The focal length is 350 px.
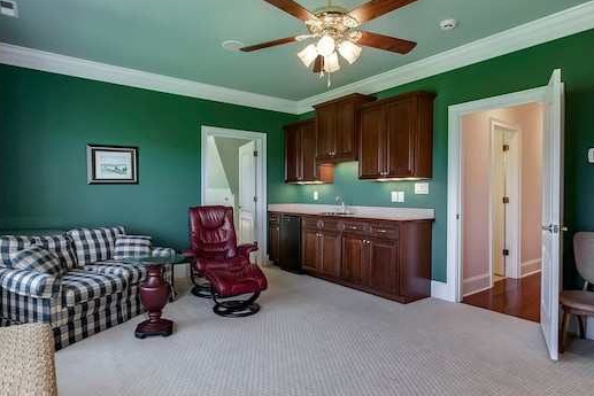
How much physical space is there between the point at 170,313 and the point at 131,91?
2807 mm

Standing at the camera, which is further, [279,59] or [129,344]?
[279,59]

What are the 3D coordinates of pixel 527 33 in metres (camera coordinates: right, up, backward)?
(2.10, 1.51, -3.34)

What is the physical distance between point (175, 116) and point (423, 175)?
327 centimetres

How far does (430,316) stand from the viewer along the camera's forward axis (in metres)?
3.54

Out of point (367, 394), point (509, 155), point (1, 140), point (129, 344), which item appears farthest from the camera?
point (509, 155)

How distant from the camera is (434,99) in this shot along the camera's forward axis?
13.6ft

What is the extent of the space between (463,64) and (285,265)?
346 cm

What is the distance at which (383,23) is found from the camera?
314cm

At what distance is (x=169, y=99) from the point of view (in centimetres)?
460

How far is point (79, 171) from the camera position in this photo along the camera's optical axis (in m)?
3.92

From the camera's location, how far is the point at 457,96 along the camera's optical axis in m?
3.93

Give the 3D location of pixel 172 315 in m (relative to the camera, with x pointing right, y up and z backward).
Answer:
(-1.23, -1.15, -3.36)

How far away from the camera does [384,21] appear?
3.09 m

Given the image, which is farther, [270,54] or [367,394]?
[270,54]

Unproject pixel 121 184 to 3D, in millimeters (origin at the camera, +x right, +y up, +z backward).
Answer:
(-2211, 174, -4209)

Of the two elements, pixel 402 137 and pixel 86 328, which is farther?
pixel 402 137

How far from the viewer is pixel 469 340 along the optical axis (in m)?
2.99

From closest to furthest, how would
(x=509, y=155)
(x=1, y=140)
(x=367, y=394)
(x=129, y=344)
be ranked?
(x=367, y=394)
(x=129, y=344)
(x=1, y=140)
(x=509, y=155)

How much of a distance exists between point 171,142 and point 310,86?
2.14 m

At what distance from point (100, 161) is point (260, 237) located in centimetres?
264

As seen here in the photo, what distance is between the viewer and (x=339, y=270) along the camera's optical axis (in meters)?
4.51

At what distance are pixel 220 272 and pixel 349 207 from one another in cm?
238
